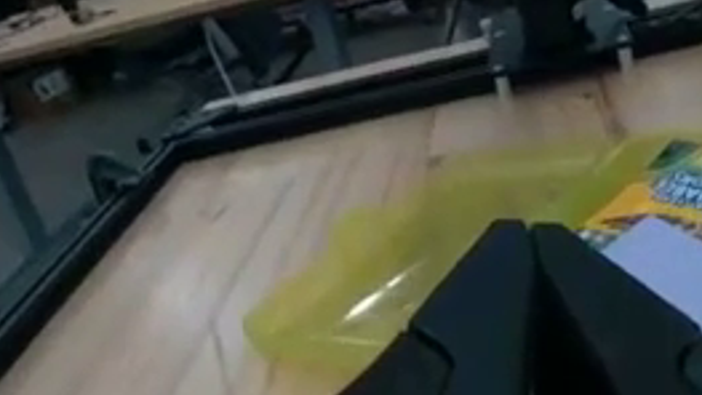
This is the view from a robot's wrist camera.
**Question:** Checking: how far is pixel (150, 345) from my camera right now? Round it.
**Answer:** 0.53 m.

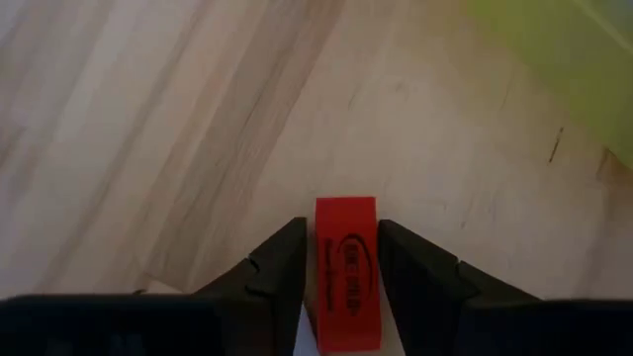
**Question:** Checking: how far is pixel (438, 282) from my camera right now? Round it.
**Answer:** 0.07 m.

